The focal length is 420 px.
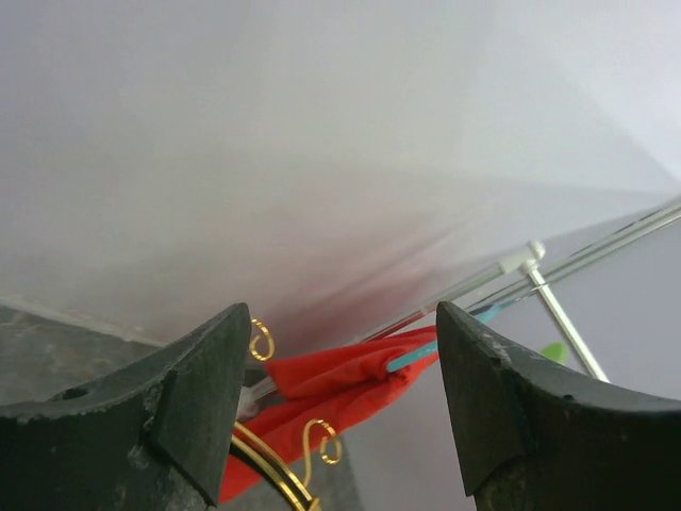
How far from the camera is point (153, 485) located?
74mm

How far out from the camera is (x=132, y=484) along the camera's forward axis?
0.222 ft

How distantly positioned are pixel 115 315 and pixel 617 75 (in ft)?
2.298

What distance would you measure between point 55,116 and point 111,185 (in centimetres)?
8.0

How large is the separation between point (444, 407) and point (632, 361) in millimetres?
398

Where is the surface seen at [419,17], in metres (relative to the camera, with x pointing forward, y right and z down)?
(0.356, 0.063, -0.205)

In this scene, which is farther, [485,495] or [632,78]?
[632,78]

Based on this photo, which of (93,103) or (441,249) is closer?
(93,103)

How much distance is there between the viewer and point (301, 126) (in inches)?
16.18

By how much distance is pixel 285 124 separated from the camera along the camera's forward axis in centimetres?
40.4

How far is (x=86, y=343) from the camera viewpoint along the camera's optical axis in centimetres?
53.9

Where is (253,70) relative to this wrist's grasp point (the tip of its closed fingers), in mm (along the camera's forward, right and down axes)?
(205, -78, -177)

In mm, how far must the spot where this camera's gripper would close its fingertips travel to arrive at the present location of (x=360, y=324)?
678

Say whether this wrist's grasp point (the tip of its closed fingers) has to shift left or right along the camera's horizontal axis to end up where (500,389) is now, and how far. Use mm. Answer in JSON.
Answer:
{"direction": "right", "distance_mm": 34}

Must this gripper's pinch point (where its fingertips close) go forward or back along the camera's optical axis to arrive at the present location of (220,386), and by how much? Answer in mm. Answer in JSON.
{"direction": "back", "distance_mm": 37}

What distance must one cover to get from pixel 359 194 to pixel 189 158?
0.201 meters

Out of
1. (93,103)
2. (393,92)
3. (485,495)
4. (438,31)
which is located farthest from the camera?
(393,92)

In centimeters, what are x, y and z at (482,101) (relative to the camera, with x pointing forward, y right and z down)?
(45.4, 14.9, -16.8)

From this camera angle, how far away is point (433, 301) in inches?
24.44

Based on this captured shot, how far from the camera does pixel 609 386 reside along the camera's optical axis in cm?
7.5

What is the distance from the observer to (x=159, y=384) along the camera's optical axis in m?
0.079

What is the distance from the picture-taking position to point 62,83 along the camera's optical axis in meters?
0.320

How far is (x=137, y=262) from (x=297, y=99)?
0.905 ft

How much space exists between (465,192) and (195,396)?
535mm

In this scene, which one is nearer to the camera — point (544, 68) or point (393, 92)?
point (393, 92)

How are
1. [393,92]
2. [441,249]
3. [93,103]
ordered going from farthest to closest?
[441,249] > [393,92] > [93,103]

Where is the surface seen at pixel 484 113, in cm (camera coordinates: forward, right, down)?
(46.8, 15.6, -16.0)
